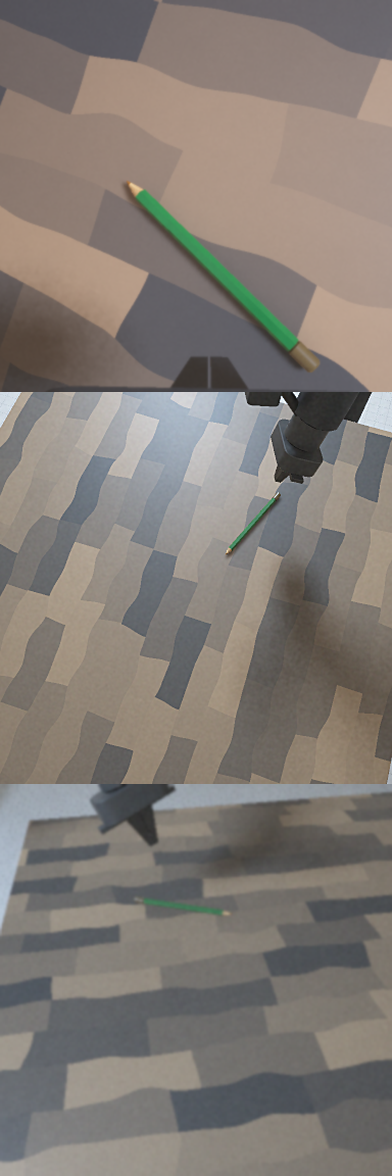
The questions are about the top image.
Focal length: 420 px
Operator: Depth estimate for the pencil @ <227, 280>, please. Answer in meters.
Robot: 0.233
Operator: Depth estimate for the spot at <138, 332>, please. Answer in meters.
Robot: 0.253
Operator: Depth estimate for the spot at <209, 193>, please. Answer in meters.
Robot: 0.250
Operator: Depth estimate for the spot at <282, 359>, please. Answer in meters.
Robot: 0.228
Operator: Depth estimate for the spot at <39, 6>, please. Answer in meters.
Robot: 0.301
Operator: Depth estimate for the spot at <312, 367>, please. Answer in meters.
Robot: 0.215
